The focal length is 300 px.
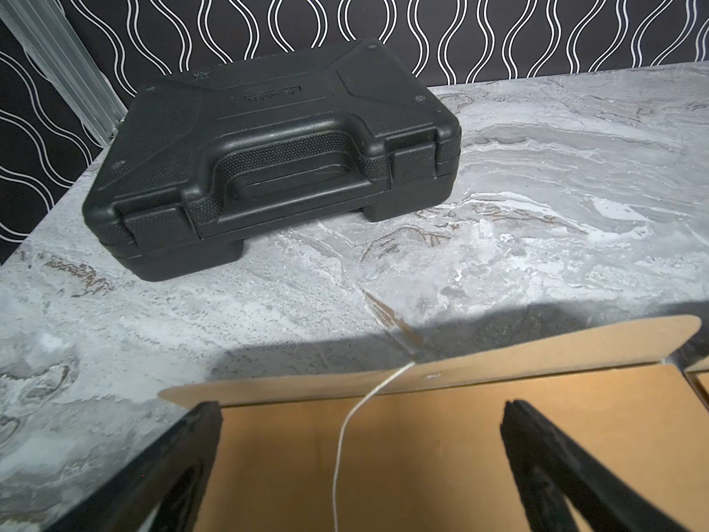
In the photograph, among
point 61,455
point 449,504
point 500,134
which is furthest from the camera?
point 500,134

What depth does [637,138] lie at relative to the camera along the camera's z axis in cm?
25.7

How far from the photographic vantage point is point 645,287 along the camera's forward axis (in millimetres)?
172

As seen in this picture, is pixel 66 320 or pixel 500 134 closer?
pixel 66 320

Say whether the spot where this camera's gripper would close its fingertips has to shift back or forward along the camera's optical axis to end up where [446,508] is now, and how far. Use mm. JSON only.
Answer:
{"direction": "forward", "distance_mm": 24}

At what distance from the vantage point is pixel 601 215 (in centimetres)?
20.8

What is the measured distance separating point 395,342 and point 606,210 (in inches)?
7.29

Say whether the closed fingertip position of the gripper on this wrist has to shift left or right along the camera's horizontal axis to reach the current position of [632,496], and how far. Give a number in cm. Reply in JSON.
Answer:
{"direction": "right", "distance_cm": 5.2}

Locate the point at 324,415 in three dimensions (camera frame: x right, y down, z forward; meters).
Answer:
(-0.014, 0.066, 0.146)

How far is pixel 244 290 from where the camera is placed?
0.20m

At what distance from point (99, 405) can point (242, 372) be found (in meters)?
0.07

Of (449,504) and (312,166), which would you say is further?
(312,166)

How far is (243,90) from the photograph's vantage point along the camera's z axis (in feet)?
0.75

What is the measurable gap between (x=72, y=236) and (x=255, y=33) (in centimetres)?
28.5

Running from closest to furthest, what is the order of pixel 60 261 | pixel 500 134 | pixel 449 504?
pixel 449 504
pixel 60 261
pixel 500 134

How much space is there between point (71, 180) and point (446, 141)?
1.263 feet

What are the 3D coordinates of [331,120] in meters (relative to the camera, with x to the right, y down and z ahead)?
(-0.015, -0.090, 0.194)

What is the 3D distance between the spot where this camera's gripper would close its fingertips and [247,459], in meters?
0.07

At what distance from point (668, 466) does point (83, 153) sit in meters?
0.52

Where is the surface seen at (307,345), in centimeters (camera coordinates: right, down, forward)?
(-2.6, 4.2, 17.1)

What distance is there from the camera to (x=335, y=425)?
0.14 metres

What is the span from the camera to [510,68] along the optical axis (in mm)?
369

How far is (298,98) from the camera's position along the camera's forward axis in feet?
0.70

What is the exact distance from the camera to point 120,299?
20.3 centimetres

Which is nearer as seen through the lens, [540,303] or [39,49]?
[540,303]

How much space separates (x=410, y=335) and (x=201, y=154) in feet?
0.52

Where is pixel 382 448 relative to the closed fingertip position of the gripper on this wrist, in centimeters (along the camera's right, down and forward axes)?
(0.9, 3.0, 3.8)
